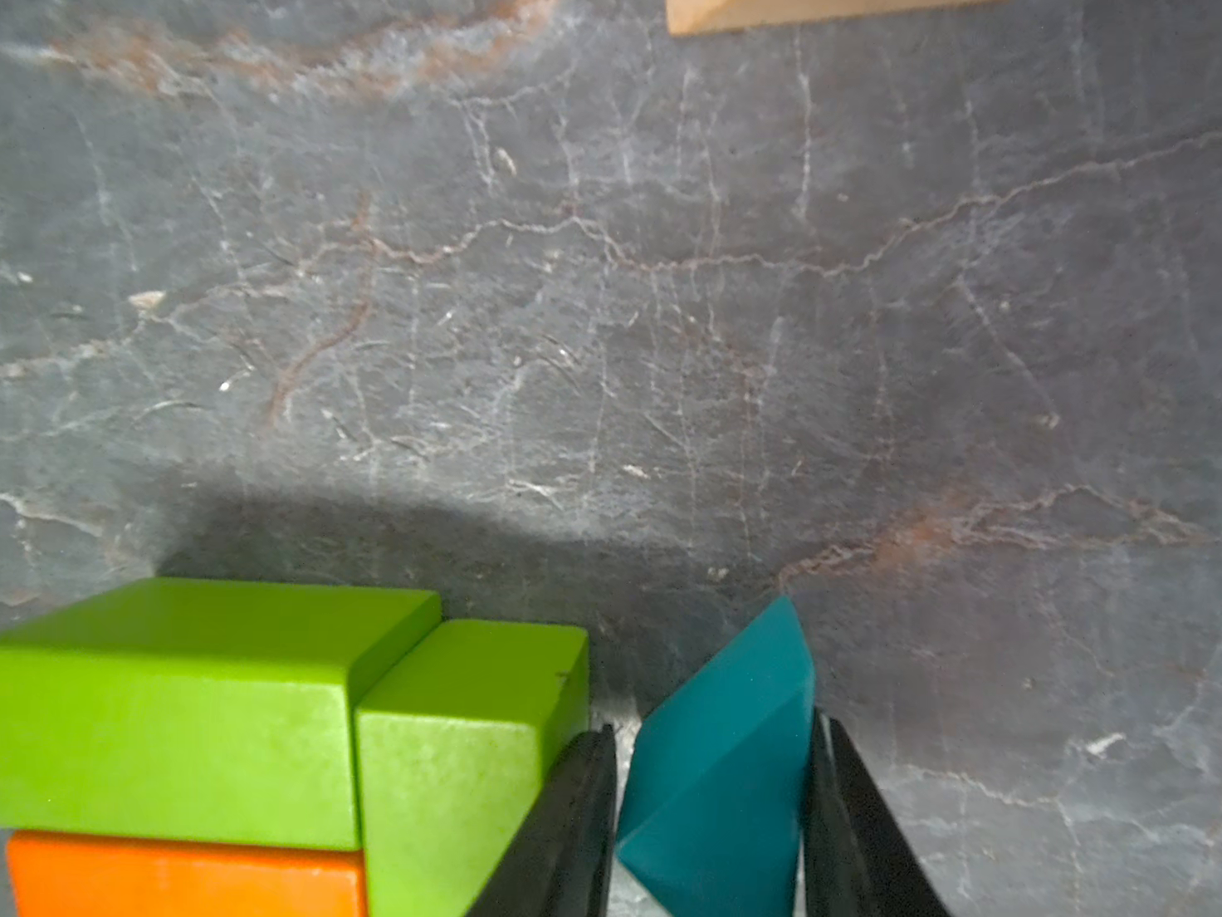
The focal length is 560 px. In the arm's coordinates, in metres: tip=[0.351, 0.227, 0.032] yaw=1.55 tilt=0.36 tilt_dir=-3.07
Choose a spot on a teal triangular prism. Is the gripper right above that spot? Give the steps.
Teal triangular prism: at (718, 806)
Going straight down, the gripper lands at: (722, 786)
Gap right in the image ~ 0.000 m
Gap up in the image ~ 0.002 m
Image right, in the arm's axes = (cos(yaw), sin(yaw)) = (cos(1.55), sin(1.55)) = (0.021, 1.000)
Image up, in the arm's axes = (-sin(yaw), cos(yaw)) = (-1.000, 0.021)
Move = gap right * image right + gap up * image up = 0.000 * (0.021, 1.000) + 0.002 * (-1.000, 0.021) = (-0.002, 0.000) m
New position = tip + move = (0.351, 0.227) + (-0.002, 0.000) = (0.349, 0.227) m
Distance to move = sqrt((-0.002)**2 + 0.000**2) = 0.002 m
Lined up (within 0.02 m)? 0.002 < 0.02, so yes
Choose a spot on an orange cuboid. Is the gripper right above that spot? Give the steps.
Orange cuboid: at (183, 906)
Going straight down, the gripper lands at: (722, 786)
Gap right in the image ~ -0.089 m
Gap up in the image ~ -0.019 m
Image right, in the arm's axes = (cos(yaw), sin(yaw)) = (cos(1.55), sin(1.55)) = (0.021, 1.000)
Image up, in the arm's axes = (-sin(yaw), cos(yaw)) = (-1.000, 0.021)
Move = gap right * image right + gap up * image up = -0.089 * (0.021, 1.000) + (-0.019) * (-1.000, 0.021) = (0.017, -0.089) m
New position = tip + move = (0.351, 0.227) + (0.017, -0.089) = (0.368, 0.138) m
Distance to move = sqrt(0.017**2 + (-0.089)**2) = 0.091 m
Lined up (within 0.02 m)? 0.091 >= 0.02, so no
